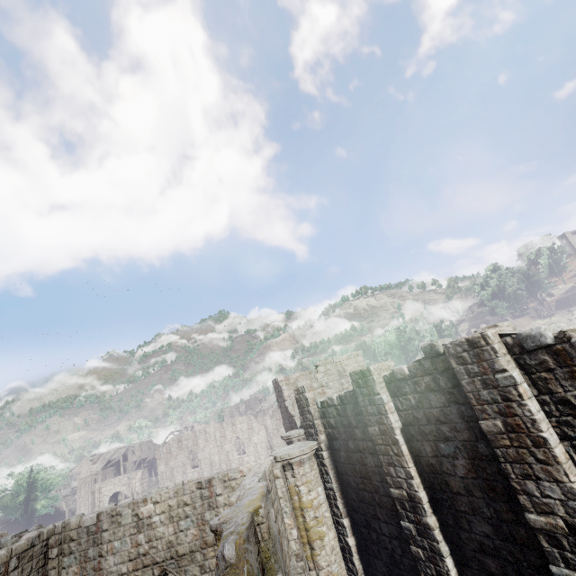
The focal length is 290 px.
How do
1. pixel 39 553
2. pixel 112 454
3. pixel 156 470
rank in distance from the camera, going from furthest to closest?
pixel 156 470 > pixel 112 454 > pixel 39 553

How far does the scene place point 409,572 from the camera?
998 centimetres

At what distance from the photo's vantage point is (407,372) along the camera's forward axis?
9.55 metres

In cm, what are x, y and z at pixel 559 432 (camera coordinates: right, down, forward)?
(598, 318, 634)

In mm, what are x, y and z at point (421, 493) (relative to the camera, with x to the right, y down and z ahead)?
(4169, 6415, 8984)

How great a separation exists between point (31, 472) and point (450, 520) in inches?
2967

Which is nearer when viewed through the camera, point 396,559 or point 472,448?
point 472,448

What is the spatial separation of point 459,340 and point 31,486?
79.3 meters

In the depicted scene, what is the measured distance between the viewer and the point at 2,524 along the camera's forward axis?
5412 cm

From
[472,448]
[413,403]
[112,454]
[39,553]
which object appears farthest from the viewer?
[112,454]

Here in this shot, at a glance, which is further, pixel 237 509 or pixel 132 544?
pixel 132 544

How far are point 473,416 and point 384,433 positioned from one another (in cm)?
319

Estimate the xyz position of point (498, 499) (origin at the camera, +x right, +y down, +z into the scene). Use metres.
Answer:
(5.44, 5.49, 7.46)

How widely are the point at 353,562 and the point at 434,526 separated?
18.4ft

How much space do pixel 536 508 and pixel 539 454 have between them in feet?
4.15

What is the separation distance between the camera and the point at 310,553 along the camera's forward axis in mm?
11812

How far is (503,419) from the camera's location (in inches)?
272

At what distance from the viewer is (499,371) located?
22.7ft

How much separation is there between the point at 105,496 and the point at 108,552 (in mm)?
49067

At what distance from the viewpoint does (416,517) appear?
9.15 m

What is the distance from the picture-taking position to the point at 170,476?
1907 inches

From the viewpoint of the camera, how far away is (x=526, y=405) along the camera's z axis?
651 centimetres
